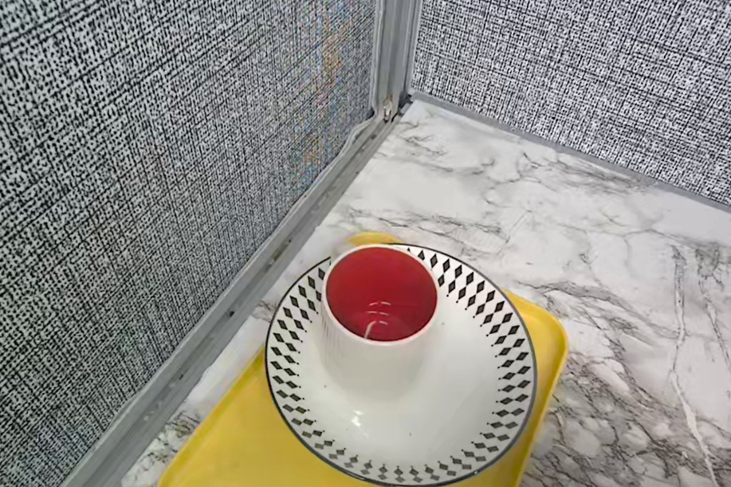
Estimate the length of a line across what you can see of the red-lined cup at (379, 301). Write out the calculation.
Physical size ≈ 10.0 cm
Edge pixels: (358, 391), (393, 247)
Size in the image = √((393 − 358)² + (391 − 247)²) = 148 px
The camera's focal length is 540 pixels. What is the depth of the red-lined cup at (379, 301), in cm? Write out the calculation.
Depth = focal length × physical size / size in the image = 540 × 10.0 / 148 = 36.5 cm
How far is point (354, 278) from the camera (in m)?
0.394
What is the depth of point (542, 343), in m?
0.453
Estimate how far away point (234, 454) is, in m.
0.382
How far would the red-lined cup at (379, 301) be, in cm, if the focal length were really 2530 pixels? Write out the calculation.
Depth = focal length × physical size / size in the image = 2530 × 10.0 / 148 = 170.9 cm
